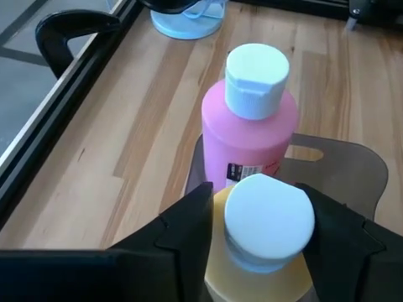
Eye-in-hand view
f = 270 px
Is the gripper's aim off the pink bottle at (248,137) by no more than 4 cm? yep
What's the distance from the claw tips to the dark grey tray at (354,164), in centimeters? 13.3
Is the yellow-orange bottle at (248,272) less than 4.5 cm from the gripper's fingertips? yep
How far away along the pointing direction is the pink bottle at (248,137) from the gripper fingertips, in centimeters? 2.5
